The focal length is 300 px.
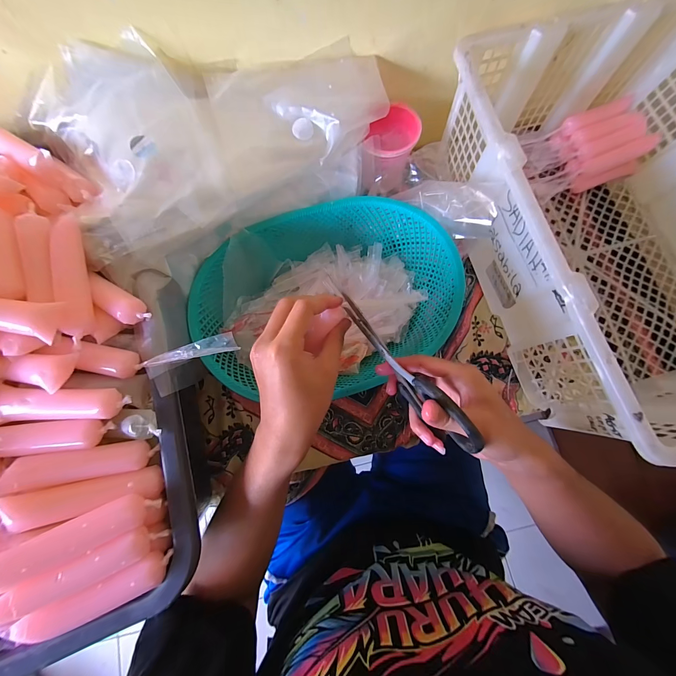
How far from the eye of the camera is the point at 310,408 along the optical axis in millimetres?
248

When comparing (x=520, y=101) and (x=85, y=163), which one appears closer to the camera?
(x=85, y=163)

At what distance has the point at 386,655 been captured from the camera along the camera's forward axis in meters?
0.22

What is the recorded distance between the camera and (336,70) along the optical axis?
35.4 centimetres

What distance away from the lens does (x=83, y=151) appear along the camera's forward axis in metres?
0.32

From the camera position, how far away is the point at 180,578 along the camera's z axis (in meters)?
0.24

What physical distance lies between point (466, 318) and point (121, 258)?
42.1 cm

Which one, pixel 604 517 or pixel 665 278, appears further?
pixel 665 278

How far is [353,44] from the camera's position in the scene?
34.8 cm

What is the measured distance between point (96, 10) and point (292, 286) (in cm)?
31.2

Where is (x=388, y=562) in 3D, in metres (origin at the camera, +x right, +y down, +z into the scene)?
(0.056, 0.247, 0.332)

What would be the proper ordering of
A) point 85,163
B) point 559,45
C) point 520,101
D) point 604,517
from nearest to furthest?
point 604,517 < point 85,163 < point 559,45 < point 520,101

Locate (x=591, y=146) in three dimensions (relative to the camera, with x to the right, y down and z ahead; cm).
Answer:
(38.7, -29.3, 46.0)

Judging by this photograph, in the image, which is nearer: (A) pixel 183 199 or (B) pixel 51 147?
(A) pixel 183 199

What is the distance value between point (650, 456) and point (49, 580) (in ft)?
1.55

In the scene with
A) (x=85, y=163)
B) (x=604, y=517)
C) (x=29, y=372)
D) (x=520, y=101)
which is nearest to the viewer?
(x=29, y=372)

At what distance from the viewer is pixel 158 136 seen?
310 millimetres

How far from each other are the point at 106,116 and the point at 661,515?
125.7 cm

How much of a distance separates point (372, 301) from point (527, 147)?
13.97 inches

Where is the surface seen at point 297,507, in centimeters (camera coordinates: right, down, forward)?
(-6.3, 26.7, 47.5)

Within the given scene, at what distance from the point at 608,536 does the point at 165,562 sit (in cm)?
39.8

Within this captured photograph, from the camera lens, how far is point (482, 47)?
0.35 meters

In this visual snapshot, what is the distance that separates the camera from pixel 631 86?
47.2 cm
